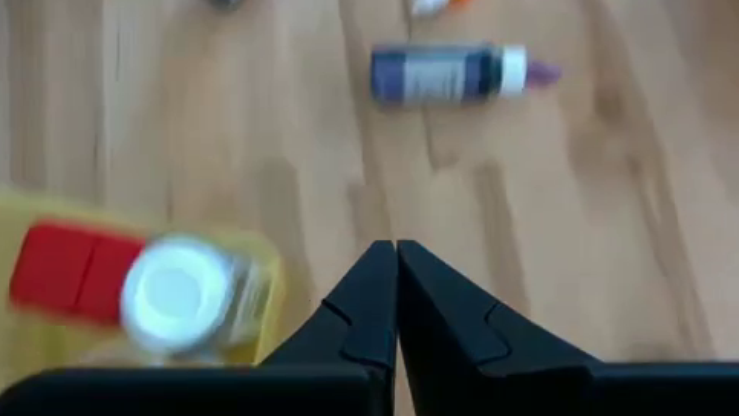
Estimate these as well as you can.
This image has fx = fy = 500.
Looking through the camera, the spot at (282, 207) is about 33 cm away.
From the camera's viewpoint, the farther of the spot at (178, 331) and the spot at (331, 279) is the spot at (331, 279).
In this image, the depth of the spot at (487, 136) is roughly 33 cm.
Seen from the camera, the spot at (138, 190) lies at a depth of 33 cm.
The spot at (729, 201) lies at roughly 31 cm from the camera.
Between the spot at (178, 331) and the spot at (138, 190), the distance is 16 cm.
